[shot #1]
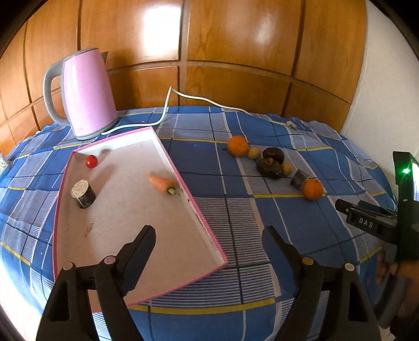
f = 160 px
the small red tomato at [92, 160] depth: 9.5 in
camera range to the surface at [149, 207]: 8.0 in
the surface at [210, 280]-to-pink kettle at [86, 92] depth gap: 4.4 in
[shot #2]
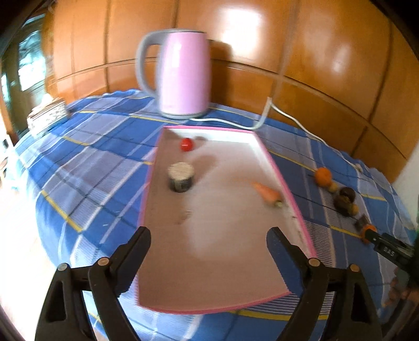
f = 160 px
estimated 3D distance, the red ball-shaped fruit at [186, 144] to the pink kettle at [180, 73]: 7.6 in
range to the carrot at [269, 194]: 8.6 in
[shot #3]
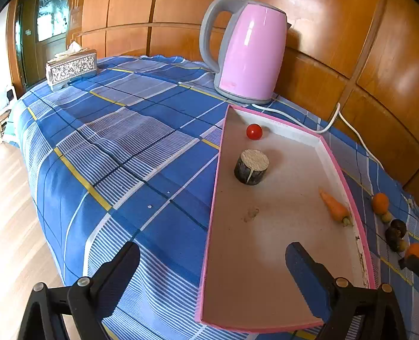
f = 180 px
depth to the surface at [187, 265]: 5.4 in
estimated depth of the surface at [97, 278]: 2.4 in
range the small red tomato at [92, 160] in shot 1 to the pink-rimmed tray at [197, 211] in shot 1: 8.8 in
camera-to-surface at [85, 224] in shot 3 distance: 5.8 in
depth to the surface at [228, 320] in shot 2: 4.6 in
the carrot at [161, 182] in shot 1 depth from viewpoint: 8.4 in
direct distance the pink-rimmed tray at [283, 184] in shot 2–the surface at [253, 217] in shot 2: 2.6 in
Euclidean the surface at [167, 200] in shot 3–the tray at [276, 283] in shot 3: 5.2 in
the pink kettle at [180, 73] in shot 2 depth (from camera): 12.3 in
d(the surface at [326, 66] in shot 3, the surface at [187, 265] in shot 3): 22.7 in
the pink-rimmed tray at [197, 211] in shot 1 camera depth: 7.0 in
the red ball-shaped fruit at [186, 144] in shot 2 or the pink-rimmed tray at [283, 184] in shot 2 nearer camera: the pink-rimmed tray
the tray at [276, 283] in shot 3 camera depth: 5.2 in
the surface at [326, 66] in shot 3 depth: 15.0 in
